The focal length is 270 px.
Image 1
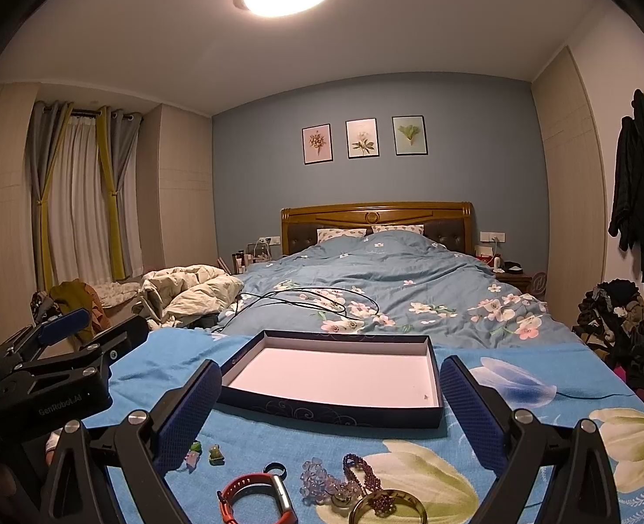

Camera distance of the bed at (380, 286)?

1.21 m

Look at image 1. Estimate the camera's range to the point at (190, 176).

2.63 m

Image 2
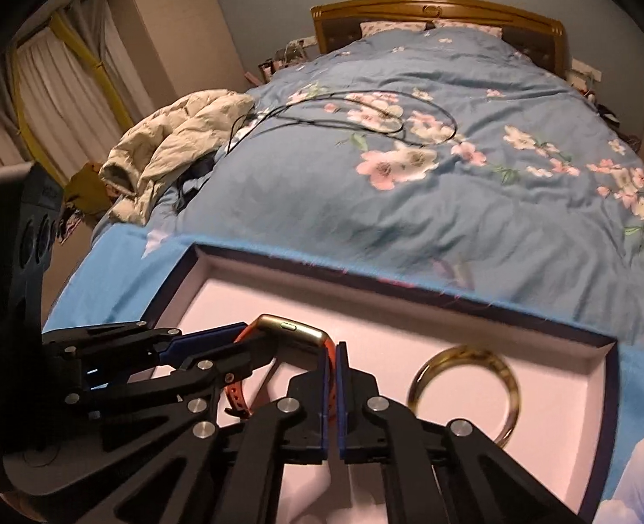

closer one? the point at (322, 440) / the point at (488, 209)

the point at (322, 440)

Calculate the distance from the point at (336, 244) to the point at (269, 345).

0.22 m

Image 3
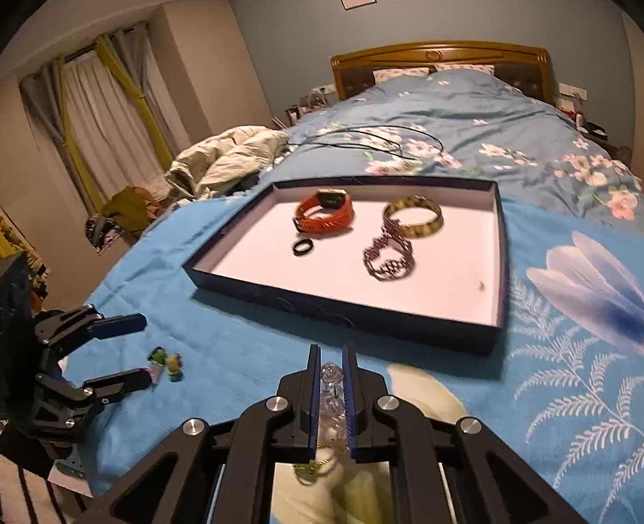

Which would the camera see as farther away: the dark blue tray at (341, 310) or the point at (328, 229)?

the point at (328, 229)

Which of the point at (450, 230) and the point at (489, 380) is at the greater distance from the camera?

the point at (450, 230)

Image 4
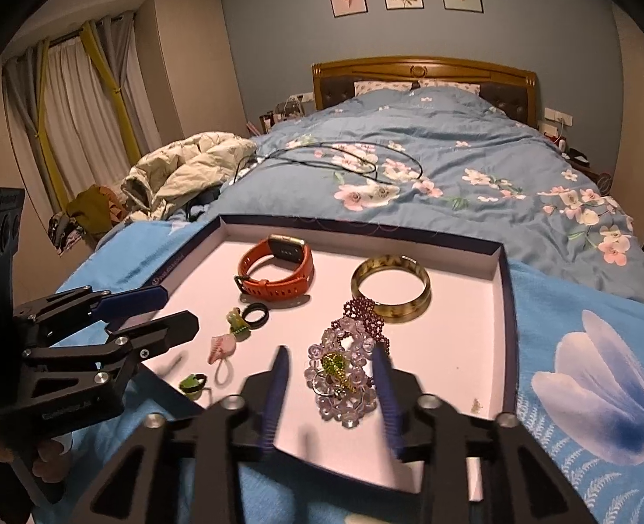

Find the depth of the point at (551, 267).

0.31 m

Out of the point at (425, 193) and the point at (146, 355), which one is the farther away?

the point at (425, 193)

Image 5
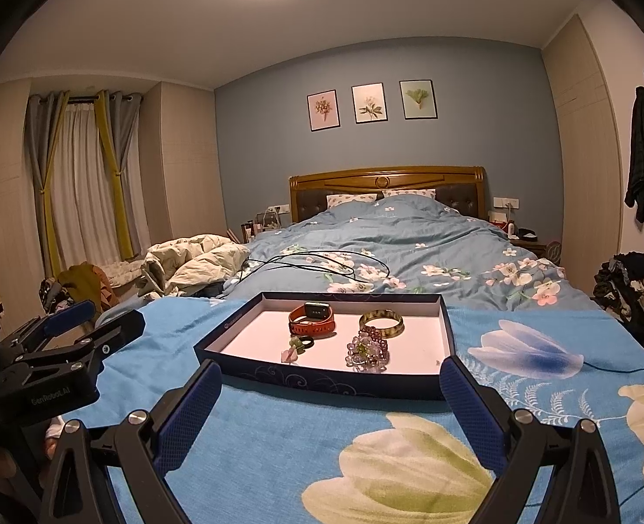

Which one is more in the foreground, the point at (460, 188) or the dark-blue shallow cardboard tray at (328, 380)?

the dark-blue shallow cardboard tray at (328, 380)

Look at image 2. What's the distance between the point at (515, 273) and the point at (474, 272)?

0.05 m

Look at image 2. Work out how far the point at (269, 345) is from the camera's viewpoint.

0.14 m

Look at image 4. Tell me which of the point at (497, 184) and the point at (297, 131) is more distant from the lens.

the point at (297, 131)

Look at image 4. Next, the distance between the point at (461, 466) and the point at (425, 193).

0.59 m

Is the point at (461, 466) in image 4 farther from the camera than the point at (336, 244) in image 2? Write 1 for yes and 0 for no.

0

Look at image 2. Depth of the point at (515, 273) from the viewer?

0.25 m

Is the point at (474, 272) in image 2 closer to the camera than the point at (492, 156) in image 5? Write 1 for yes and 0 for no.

1

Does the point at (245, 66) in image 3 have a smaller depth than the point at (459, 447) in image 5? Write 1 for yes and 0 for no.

0

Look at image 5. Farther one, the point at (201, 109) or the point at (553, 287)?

the point at (201, 109)

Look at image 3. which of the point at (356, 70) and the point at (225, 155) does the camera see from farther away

the point at (356, 70)

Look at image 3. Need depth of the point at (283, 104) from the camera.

2.57 m

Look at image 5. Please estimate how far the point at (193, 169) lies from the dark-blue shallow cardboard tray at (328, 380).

2.91 m

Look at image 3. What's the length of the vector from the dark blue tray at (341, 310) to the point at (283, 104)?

3.01 m

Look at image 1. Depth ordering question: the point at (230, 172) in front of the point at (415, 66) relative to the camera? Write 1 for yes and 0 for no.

0

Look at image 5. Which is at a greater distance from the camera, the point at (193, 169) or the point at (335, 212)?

the point at (193, 169)

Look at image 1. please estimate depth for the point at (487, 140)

1.97 m

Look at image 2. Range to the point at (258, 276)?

0.19 m

